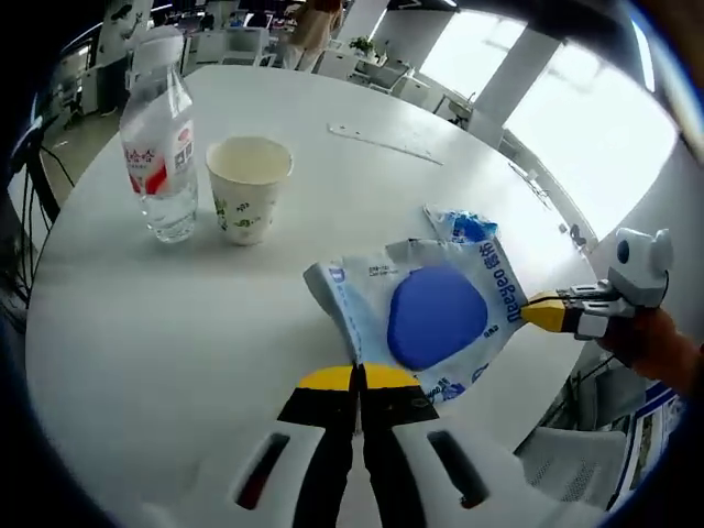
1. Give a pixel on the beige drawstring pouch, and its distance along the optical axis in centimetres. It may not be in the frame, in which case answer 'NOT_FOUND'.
NOT_FOUND
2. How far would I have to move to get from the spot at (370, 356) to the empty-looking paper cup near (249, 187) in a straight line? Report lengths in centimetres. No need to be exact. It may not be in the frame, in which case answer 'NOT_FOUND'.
13 centimetres
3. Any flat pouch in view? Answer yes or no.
Yes
